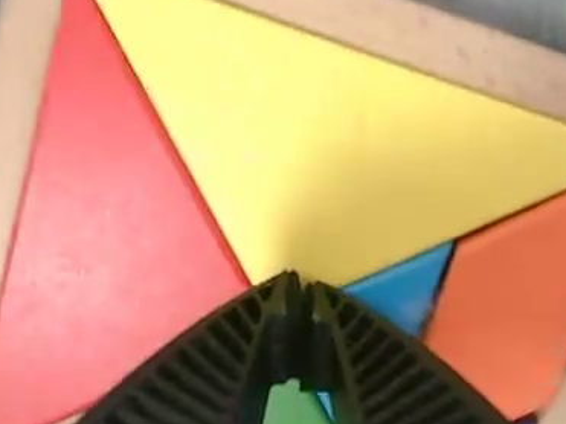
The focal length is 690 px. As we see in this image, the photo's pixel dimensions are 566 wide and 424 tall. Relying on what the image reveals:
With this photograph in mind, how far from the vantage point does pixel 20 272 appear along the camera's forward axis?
0.130m

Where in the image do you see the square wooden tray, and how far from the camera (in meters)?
[388, 12], 0.108 meters

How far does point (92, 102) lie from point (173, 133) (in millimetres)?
14

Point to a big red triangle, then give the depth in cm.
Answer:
(104, 234), 12.5 cm

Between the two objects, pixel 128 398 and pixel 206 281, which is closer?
pixel 128 398

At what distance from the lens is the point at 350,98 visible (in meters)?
0.113

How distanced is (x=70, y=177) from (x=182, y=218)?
2.0cm

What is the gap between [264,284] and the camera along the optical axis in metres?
0.118

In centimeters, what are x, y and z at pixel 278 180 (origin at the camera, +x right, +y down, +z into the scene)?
(-0.1, -0.5, 11.8)

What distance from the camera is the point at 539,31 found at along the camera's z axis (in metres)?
0.112

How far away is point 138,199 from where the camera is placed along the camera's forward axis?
123 mm

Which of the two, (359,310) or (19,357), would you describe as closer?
(359,310)

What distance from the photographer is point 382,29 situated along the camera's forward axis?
0.109 meters

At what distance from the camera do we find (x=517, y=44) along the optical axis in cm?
10.7

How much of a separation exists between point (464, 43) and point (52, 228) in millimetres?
78

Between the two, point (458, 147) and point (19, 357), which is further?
point (19, 357)

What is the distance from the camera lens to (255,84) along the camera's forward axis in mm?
114

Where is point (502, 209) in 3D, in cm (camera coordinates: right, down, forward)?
(3.7, 0.0, 11.3)

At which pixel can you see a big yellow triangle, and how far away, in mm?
(310, 144), 116 mm

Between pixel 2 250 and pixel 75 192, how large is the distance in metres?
0.018
